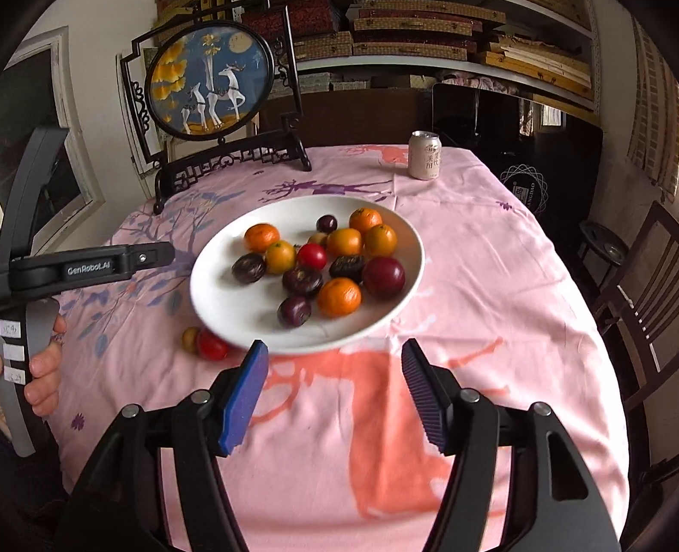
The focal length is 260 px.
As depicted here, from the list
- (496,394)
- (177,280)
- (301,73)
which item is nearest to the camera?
(496,394)

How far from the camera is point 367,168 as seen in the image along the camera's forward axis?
533 millimetres

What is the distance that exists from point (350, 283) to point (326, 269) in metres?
0.065

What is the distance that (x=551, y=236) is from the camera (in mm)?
1061

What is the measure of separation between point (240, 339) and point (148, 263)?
9.7 cm

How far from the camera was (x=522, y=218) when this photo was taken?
338 mm

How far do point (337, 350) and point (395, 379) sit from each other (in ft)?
0.188

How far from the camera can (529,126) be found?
816 millimetres

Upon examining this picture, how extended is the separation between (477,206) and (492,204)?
32 millimetres

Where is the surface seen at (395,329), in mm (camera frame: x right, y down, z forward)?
(51, 48, 231)

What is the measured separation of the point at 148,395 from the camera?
0.188 meters

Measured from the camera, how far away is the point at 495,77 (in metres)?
0.836

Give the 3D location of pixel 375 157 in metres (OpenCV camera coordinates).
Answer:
(0.088, -0.286, 0.589)

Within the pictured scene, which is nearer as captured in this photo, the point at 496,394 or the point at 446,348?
the point at 496,394

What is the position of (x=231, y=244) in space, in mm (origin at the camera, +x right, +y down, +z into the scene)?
(-141, -41, 325)

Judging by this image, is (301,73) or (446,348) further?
(301,73)

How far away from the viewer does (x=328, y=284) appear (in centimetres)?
23.4

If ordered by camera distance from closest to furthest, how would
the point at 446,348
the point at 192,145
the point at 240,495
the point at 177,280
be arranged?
the point at 240,495 < the point at 446,348 < the point at 177,280 < the point at 192,145

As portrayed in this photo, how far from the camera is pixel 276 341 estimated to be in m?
0.223

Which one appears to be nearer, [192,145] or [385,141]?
[385,141]

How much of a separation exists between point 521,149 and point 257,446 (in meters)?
1.352

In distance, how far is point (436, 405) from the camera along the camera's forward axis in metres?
0.073

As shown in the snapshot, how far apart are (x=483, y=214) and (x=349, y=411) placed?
339 mm
